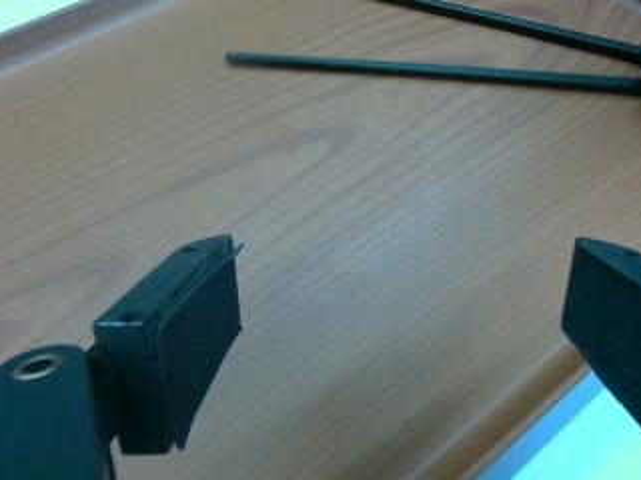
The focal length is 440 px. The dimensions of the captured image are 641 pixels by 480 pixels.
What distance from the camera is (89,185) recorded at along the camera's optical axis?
184 mm

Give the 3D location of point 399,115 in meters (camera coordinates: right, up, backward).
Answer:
(0.034, 0.054, -0.184)

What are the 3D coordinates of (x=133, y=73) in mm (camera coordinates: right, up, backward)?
(-88, 80, -214)

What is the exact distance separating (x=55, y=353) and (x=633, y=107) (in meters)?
0.216

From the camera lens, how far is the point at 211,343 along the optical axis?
0.088 m

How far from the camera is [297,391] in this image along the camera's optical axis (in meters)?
0.135

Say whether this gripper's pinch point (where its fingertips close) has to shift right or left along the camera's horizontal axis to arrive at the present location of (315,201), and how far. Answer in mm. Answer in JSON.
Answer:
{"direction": "left", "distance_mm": 21}

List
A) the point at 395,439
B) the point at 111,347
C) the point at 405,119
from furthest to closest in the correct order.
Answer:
the point at 405,119 > the point at 395,439 > the point at 111,347

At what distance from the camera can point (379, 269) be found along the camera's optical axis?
15.1 cm

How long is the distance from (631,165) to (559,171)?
0.029m

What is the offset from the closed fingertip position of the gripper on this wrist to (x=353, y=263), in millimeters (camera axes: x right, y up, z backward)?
(-8, -1, -41)

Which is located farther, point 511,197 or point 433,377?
point 511,197

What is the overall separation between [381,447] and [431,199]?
0.088 meters

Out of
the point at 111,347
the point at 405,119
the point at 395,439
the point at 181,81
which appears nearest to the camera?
the point at 111,347

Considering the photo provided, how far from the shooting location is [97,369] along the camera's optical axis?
71 mm

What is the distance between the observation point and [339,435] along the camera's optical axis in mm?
127

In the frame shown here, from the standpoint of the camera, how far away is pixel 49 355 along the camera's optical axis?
0.228 ft

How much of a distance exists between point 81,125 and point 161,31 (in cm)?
6.7

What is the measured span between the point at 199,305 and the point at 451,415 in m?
0.085

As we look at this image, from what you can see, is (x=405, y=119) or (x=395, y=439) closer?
(x=395, y=439)

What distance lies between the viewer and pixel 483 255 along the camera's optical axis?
0.149 metres

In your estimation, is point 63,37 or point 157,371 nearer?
point 157,371

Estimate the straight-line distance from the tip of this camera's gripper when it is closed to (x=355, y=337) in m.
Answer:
0.038

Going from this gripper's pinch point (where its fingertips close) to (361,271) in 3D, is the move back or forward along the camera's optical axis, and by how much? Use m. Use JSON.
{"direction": "forward", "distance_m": 0.039}

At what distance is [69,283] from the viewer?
0.163m

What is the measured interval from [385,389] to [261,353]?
0.041 meters

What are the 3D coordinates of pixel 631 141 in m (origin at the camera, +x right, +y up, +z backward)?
(0.127, 0.040, -0.165)
